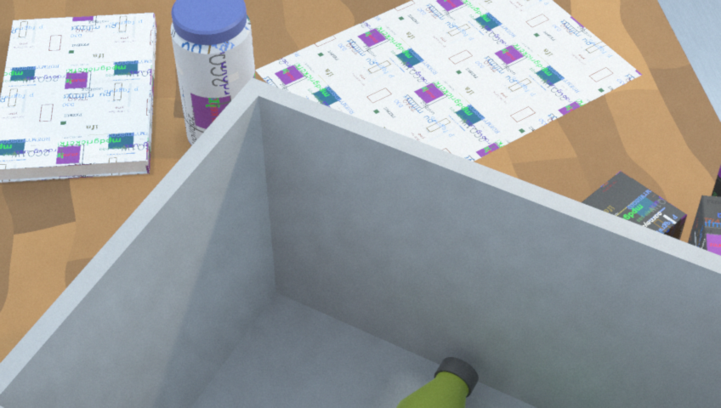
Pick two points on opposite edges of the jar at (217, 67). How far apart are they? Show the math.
Physical size ≈ 6.4 cm
Opposite edges: (177, 73), (253, 62)
Size in the image = √((253 - 177)² + (73 - 62)²) = 77 px
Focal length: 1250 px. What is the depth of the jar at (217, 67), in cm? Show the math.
Depth = focal length · physical size / size in the image = 1250 · 6.4 / 77 = 103.9 cm
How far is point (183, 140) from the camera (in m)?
1.118
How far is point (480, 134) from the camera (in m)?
1.120
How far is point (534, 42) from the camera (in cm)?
120.3
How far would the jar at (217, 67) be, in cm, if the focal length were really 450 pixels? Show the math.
Depth = focal length · physical size / size in the image = 450 · 6.4 / 77 = 37.4 cm
